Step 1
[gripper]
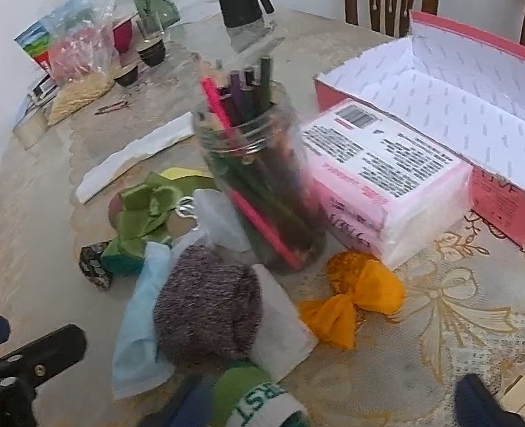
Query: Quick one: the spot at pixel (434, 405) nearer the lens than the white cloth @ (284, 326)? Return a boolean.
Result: True
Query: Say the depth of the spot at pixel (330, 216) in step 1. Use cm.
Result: Around 26 centimetres
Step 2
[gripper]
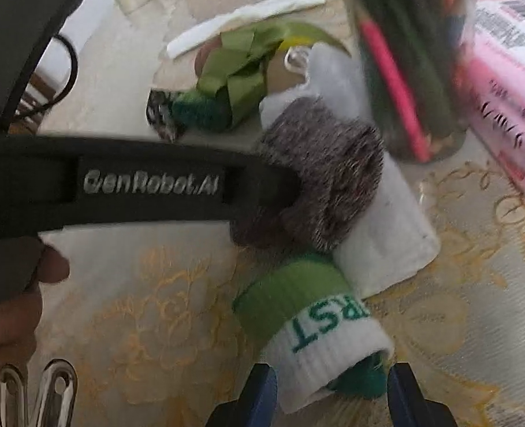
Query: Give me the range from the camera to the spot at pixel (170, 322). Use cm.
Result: Around 19 centimetres
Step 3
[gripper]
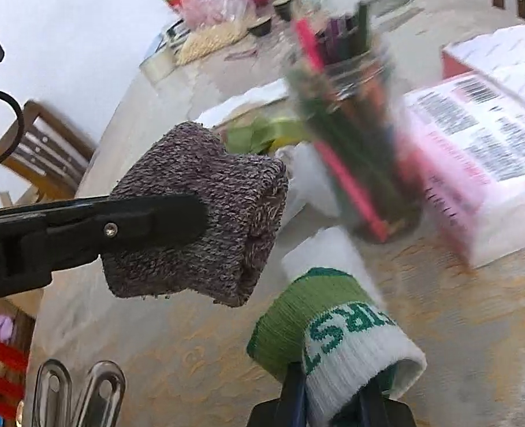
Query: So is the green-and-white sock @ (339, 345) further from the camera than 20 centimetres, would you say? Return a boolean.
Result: False
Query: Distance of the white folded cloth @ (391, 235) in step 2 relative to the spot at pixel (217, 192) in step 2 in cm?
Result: Around 9 centimetres
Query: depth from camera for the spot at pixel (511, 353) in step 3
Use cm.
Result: Around 15 centimetres
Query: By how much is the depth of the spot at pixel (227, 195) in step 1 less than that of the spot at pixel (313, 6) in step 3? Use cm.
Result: 54 centimetres
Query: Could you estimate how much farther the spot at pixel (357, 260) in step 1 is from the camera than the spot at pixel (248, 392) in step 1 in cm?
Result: Around 5 centimetres
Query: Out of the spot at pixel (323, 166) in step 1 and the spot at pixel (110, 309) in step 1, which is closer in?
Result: The spot at pixel (323, 166) in step 1
